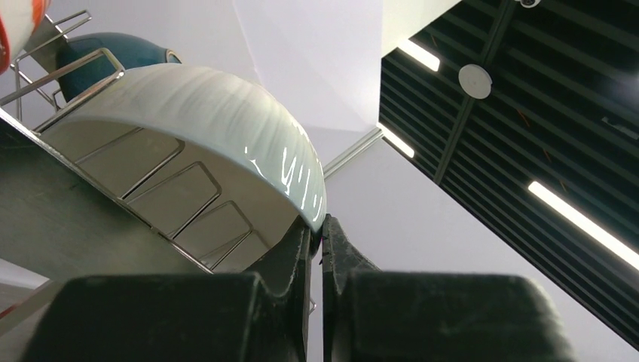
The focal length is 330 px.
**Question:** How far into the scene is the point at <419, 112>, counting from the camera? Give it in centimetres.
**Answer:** 272.9 centimetres

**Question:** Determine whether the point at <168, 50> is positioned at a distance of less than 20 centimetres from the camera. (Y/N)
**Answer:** N

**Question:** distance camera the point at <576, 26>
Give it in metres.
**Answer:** 1.496 metres

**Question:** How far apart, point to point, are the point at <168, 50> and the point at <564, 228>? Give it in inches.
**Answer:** 109.4 inches

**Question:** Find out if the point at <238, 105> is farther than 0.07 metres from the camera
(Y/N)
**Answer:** Y

